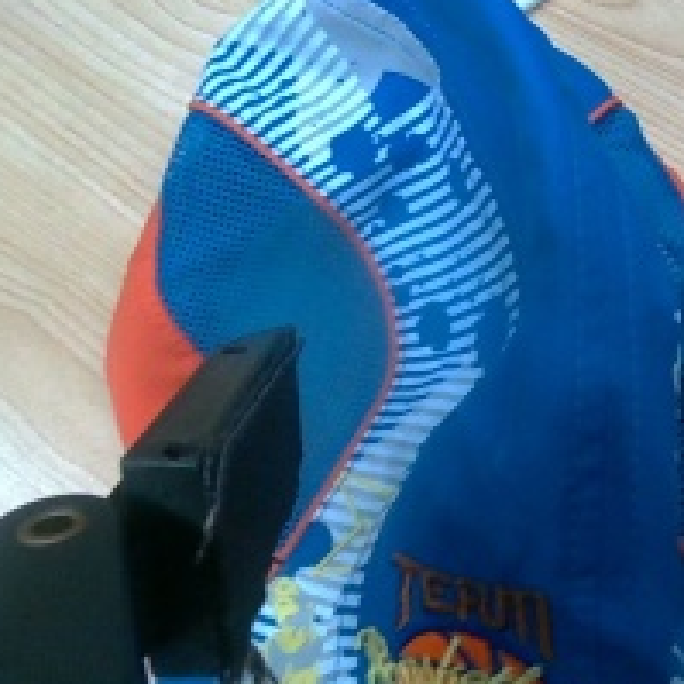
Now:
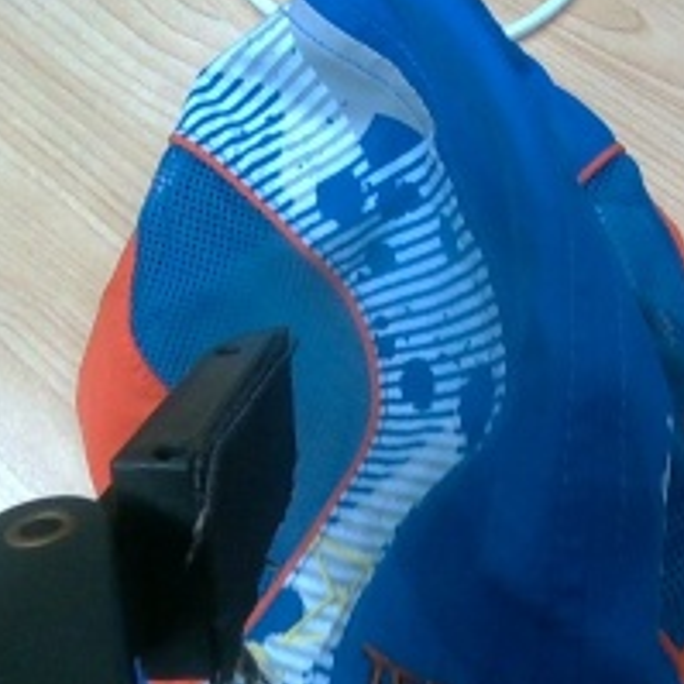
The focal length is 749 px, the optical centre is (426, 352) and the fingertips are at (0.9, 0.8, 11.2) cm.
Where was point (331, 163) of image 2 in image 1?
[344, 119]
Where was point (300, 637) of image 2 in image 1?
[329, 569]
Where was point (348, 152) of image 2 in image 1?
[360, 109]
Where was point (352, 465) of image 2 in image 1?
[373, 407]
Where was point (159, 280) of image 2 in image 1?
[183, 238]
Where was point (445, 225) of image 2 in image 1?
[454, 168]
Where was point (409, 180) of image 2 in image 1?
[418, 132]
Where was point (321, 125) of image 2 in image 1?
[332, 85]
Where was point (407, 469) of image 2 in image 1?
[427, 403]
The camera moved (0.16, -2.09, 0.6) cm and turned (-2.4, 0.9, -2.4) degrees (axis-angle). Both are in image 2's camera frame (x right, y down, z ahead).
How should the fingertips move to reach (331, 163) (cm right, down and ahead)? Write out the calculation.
Match in image 1: (344, 119)
Lens distortion: small
Corrected for the turn = (344, 119) rotated by (2.4, -0.9, 2.4) degrees = (341, 80)
Disparity in y = 80 - 163 = -83 px
Pixels from centre = 80 - 352 = -272 px
Depth = (focal length · move down - pixels from centre · move ahead) / disparity = (749 · (-2.09) - (-272) · 0.6) / (-83) = (-1565.41 - (-163.2)) / (-83) = -1402.21 / (-83) = 16.9 cm
Right of the camera = (x - centre x) · depth / focal length = (331 - 426) · 16.9 / 749 = -2.1 cm
Down from the camera = (y - centre y) · depth / focal length = (163 - 352) · 16.9 / 749 = -4.3 cm
Offset = (right, down, depth) - fingertips = (-2.1, -4.3, 16.9) - (0.9, 0.8, 11.2) = (-3.0, -5.1, 5.7) cm
Between the fingers? no
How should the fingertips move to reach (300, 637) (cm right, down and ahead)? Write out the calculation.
Match in image 1: (329, 569)
Lens distortion: small
Corrected for the turn = (329, 569) rotated by (2.4, -0.9, 2.4) degrees = (310, 531)
Disparity in y = 531 - 637 = -106 px
Pixels from centre = 531 - 352 = 179 px
Depth = (focal length · move down - pixels from centre · move ahead) / disparity = (749 · (-2.09) - 179 · 0.6) / (-106) = (-1565.41 - 107.4) / (-106) = -1672.81 / (-106) = 15.8 cm
Right of the camera = (x - centre x) · depth / focal length = (300 - 426) · 15.8 / 749 = -2.7 cm
Down from the camera = (y - centre y) · depth / focal length = (637 - 352) · 15.8 / 749 = 6.0 cm
Offset = (right, down, depth) - fingertips = (-2.7, 6.0, 15.8) - (0.9, 0.8, 11.2) = (-3.6, 5.2, 4.6) cm
Between the fingers? no
